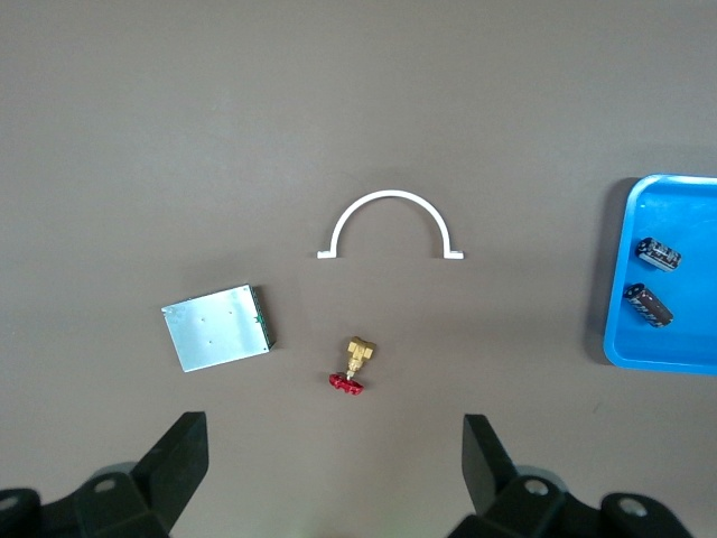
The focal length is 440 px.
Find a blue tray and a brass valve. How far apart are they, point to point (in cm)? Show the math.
Blue tray: at (627, 349), depth ≈ 60.5 cm
Brass valve: at (355, 368), depth ≈ 61.6 cm
Offset in the image plane ≈ 38.3 cm
Depth offset = 61.6 − 60.5 = 1.1 cm
Straight-line distance = √(offset in the image plane² + depth offset²) = √(38.3² + 1.1²) = 38.3 cm
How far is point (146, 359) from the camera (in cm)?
65.3
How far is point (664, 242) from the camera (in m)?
0.594
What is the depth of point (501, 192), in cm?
59.3
